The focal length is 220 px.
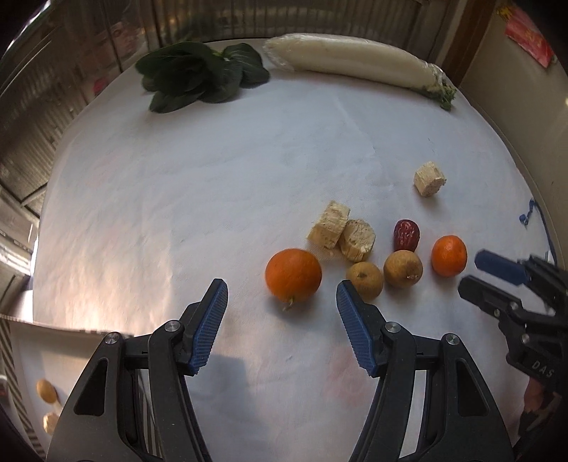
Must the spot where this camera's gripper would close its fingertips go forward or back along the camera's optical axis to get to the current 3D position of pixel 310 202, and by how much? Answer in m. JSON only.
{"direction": "forward", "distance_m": 0.033}

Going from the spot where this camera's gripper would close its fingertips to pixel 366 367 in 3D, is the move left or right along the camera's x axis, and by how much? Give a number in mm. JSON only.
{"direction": "right", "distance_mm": 33}

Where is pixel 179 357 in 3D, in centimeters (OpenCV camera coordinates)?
(-3.6, 4.5, 6.3)

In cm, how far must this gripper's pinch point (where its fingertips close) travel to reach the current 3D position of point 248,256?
3.2

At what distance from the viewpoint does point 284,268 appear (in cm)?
11.4

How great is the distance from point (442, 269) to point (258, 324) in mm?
140

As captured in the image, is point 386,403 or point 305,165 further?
point 305,165

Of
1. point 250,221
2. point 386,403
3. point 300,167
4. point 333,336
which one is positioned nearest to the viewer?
point 386,403

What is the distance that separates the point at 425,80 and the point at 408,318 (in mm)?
362

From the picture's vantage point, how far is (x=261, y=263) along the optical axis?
0.143 meters

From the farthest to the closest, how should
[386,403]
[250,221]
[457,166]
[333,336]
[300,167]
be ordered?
[457,166], [300,167], [250,221], [333,336], [386,403]

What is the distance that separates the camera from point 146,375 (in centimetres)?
10.5

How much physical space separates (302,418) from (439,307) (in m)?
0.130

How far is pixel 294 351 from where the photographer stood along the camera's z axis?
12.1cm

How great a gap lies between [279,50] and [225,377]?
35.2 cm

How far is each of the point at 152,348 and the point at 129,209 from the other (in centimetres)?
14.1

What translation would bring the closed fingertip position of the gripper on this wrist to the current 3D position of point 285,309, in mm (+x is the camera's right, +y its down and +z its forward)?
(3, 13, 0)

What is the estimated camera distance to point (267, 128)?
0.644ft

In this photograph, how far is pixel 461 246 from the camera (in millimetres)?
126

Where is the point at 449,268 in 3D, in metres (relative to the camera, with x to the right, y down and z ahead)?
(0.127, 0.027, 0.127)

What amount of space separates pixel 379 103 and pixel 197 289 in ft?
0.967

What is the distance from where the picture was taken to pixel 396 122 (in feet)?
0.715

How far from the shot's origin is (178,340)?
0.229ft

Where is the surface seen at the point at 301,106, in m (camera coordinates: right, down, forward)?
(0.023, -0.139, 0.214)

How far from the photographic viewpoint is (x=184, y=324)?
0.252 ft

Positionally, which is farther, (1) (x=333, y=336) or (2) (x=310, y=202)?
(2) (x=310, y=202)

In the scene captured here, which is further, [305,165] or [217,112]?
[217,112]
